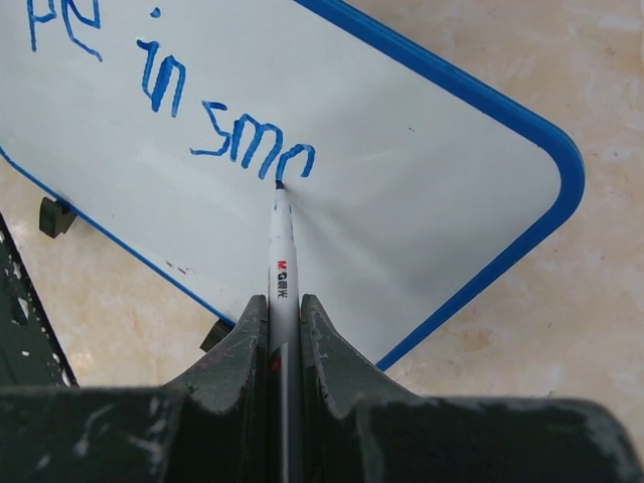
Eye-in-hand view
**Question:** depth from camera for the point at (290,78)
**Answer:** 5.9 inches

**Question:** How far away from the viewer does the point at (470,199) sit?
**Answer:** 5.7 inches

**Question:** Tell which is farther away: the point at (12,181) or the point at (517,217).
**Answer:** the point at (12,181)

